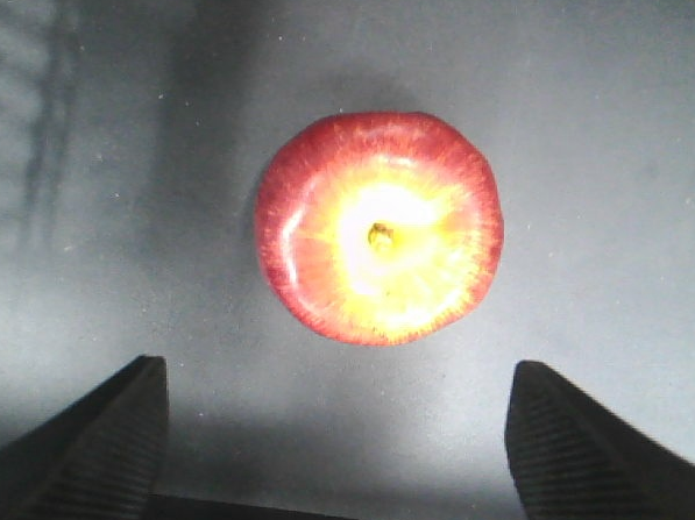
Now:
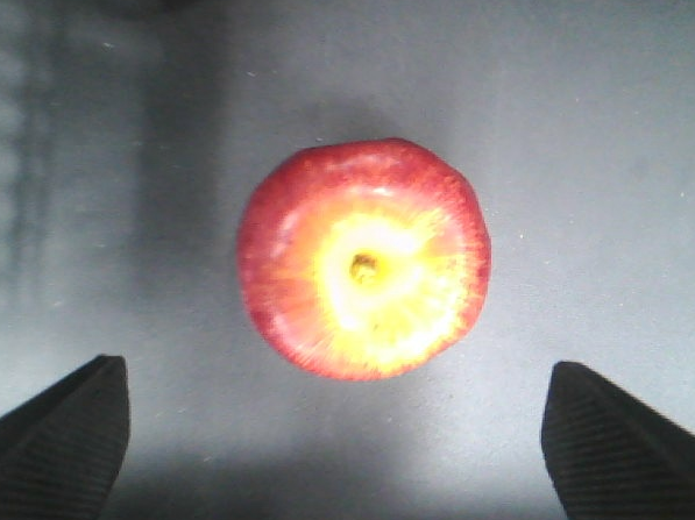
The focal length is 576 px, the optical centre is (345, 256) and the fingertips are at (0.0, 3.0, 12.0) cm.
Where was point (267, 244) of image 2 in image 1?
[290, 203]
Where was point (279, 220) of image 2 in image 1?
[304, 180]
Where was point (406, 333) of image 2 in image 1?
[417, 302]
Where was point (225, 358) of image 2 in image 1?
[228, 317]
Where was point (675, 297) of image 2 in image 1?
[670, 300]
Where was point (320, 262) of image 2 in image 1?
[340, 226]
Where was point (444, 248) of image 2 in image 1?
[461, 223]
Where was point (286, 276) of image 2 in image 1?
[306, 236]
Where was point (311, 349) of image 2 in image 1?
[322, 309]
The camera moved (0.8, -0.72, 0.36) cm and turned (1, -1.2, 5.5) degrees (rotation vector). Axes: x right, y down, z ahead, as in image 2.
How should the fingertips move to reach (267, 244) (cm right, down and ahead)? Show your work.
In image 1: (290, 203)
Lens distortion: small
Without the rotation = (290, 203) rotated by (-1, 1.2, -5.5) degrees = (298, 218)
Shift in x = 298 - 267 = 31 px
Pixels from centre = 298 - 345 = -47 px
Depth = (focal length * move right - pixels from centre * move ahead) / shift = (576 * 0.8 - (-47) * 0.36) / 31 = (460.8 - (-16.92)) / 31 = 477.72 / 31 = 15.4 cm
Right of the camera = (x - centre x) * depth / focal length = (267 - 345) * 15.4 / 576 = -2.1 cm
Down from the camera = (y - centre y) * depth / focal length = (244 - 256) * 15.4 / 576 = -0.3 cm
From the fingertips = (right, down, depth) - fingertips = (-2.1, -0.3, 15.4) - (0.0, 3.0, 12.0) = (-2.1, -3.3, 3.4) cm
Between the fingers? no
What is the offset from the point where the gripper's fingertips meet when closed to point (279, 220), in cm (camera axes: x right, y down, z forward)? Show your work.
In image 1: (304, 180)
Lens distortion: small
Without the rotation = (304, 180) rotated by (-1, 1.2, -5.5) degrees = (310, 194)
Shift in x = 310 - 279 = 31 px
Pixels from centre = 310 - 345 = -35 px
Depth = (focal length * move right - pixels from centre * move ahead) / shift = (576 * 0.8 - (-35) * 0.36) / 31 = (460.8 - (-12.6)) / 31 = 473.4 / 31 = 15.3 cm
Right of the camera = (x - centre x) * depth / focal length = (279 - 345) * 15.3 / 576 = -1.8 cm
Down from the camera = (y - centre y) * depth / focal length = (220 - 256) * 15.3 / 576 = -1.0 cm
From the fingertips = (right, down, depth) - fingertips = (-1.8, -1.0, 15.3) - (0.0, 3.0, 12.0) = (-1.8, -4.0, 3.3) cm
Between the fingers? no
